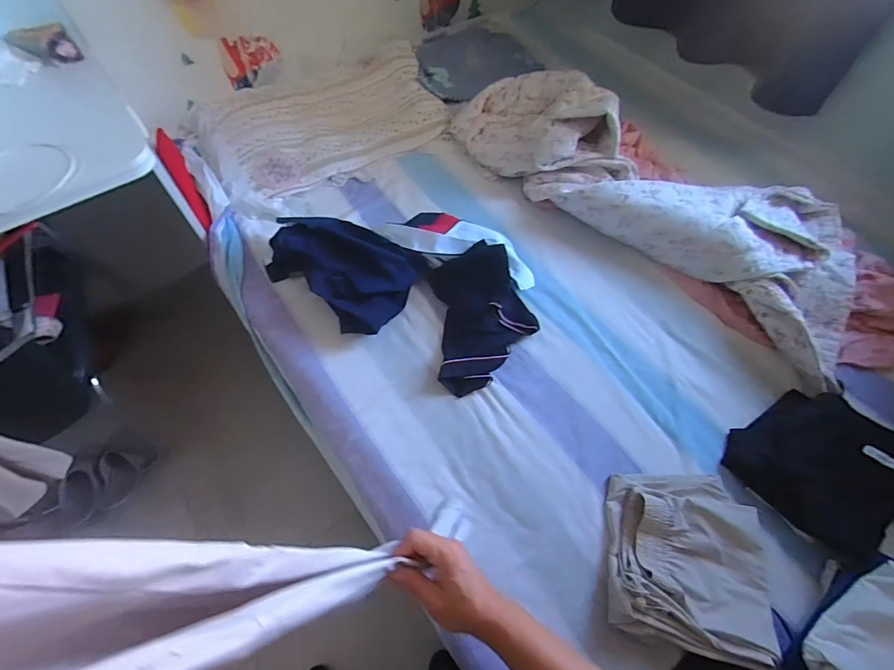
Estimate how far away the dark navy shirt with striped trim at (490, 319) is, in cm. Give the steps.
Edge pixels: (432, 268), (485, 387)
Physical size ≈ 29.7 cm
Size in the image = sqrt((485 - 432)^2 + (387 - 268)^2) = 130 px
Focal length ≈ 430 px
Depth = focal length * physical size / size in the image = 430 * 29.7 / 130 = 98.2 cm
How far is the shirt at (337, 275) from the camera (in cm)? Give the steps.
Edge pixels: (269, 239), (405, 304)
Physical size ≈ 36.3 cm
Size in the image = sqrt((405 - 269)^2 + (304 - 239)^2) = 151 px
Depth = focal length * physical size / size in the image = 430 * 36.3 / 151 = 103.4 cm
